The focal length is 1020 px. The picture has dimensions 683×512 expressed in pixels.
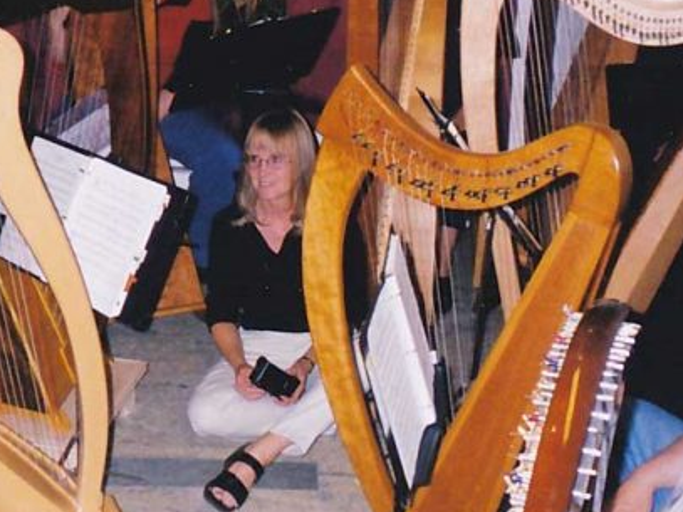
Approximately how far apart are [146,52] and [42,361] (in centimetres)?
85

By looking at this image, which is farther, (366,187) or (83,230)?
(366,187)

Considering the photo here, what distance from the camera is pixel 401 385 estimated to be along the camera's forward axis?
168 cm

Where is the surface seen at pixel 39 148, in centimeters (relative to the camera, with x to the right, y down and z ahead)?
(-67, -24, 223)

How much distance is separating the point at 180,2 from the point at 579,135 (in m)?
2.54

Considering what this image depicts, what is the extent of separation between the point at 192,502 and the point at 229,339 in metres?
0.49

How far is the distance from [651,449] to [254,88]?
1.67 meters

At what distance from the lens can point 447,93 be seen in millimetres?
3839

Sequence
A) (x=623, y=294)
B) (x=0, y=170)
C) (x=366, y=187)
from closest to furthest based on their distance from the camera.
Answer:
(x=0, y=170)
(x=623, y=294)
(x=366, y=187)

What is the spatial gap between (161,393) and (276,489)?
62 centimetres

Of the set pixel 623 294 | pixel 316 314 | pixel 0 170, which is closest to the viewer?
pixel 0 170

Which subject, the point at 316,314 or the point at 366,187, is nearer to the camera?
the point at 316,314

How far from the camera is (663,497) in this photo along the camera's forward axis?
2.22m

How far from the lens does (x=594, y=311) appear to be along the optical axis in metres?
1.07

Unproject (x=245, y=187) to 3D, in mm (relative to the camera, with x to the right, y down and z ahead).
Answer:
(-283, -203, 3001)

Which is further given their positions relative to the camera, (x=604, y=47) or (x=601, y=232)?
(x=604, y=47)

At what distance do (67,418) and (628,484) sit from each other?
1397 millimetres

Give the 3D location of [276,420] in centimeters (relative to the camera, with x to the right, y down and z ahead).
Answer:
(-19, 49, 299)

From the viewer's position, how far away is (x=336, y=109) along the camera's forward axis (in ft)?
5.61

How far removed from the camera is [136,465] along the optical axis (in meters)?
2.99

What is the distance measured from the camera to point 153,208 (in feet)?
6.90

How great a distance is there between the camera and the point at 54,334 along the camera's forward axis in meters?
2.70

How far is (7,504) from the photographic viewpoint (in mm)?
1914
